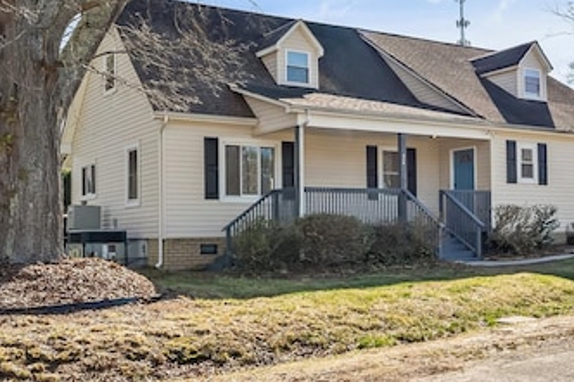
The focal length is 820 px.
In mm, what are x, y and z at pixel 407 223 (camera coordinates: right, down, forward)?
(2606, 709, 17580)

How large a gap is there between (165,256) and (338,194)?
3.90m

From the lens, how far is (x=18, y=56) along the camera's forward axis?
471 inches

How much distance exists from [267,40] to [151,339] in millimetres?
12648

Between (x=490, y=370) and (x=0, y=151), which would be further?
(x=0, y=151)

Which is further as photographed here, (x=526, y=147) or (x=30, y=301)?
(x=526, y=147)

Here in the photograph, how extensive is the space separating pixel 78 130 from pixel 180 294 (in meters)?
12.6

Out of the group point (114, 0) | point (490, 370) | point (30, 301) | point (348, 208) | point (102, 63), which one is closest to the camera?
point (490, 370)

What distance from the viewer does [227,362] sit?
900 cm

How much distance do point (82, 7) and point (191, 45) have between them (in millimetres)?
6560

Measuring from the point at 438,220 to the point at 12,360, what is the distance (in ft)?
41.3

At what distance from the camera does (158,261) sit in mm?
17712

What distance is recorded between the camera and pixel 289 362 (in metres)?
9.16

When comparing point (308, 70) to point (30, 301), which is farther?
point (308, 70)

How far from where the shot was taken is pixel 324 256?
16.1m

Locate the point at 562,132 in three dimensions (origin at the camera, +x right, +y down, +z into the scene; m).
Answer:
(7.82, -1.66, 22.61)

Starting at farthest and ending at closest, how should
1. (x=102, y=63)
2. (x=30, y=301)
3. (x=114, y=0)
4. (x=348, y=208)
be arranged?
(x=102, y=63) > (x=348, y=208) > (x=114, y=0) > (x=30, y=301)

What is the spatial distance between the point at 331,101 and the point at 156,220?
15.5 feet

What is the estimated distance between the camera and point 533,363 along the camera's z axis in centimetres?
829

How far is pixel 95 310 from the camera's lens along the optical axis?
1059 cm

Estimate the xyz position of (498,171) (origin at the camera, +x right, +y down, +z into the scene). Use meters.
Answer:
(5.65, -0.50, 21.42)

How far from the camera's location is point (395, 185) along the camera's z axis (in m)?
21.1

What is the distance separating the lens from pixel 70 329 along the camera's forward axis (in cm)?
933
